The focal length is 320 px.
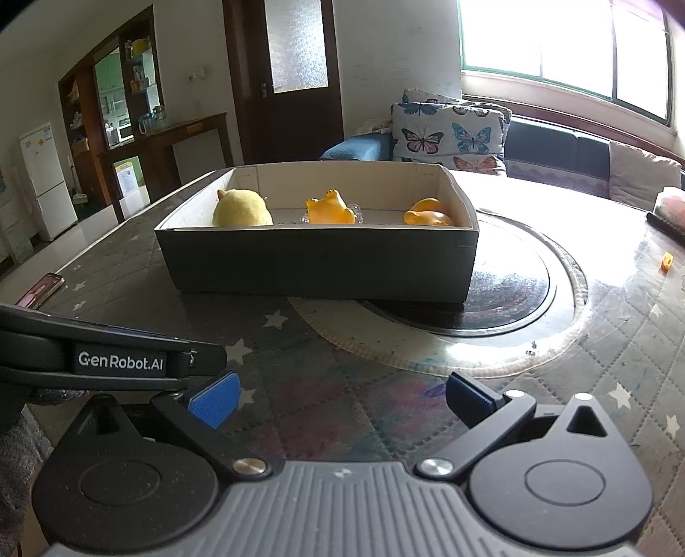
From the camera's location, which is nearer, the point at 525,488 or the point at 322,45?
the point at 525,488

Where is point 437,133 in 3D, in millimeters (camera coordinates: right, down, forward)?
(488, -830, 1412)

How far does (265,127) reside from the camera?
225.3 centimetres

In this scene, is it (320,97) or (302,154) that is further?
(302,154)

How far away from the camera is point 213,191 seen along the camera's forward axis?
1.131 feet

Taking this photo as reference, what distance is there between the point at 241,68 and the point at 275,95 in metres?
0.36

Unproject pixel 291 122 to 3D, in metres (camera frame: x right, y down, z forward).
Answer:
(-0.382, -1.338, 2.166)

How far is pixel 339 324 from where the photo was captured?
0.24 m

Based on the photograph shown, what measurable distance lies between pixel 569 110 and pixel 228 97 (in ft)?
8.69

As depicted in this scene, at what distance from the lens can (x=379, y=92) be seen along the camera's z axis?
1695 millimetres

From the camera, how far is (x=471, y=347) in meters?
0.22

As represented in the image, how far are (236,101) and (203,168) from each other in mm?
691

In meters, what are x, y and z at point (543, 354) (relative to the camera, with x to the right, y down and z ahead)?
(0.149, 0.042, 0.199)

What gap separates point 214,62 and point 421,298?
2.62m

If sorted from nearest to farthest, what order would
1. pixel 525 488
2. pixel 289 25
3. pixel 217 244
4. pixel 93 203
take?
1. pixel 525 488
2. pixel 217 244
3. pixel 289 25
4. pixel 93 203

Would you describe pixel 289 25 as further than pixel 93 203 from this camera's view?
No

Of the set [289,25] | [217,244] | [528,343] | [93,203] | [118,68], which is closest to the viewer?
[528,343]

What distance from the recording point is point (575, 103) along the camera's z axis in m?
1.60

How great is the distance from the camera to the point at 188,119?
216.2 cm

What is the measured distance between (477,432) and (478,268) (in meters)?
0.26

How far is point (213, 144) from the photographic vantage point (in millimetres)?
2249

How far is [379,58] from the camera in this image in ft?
5.12
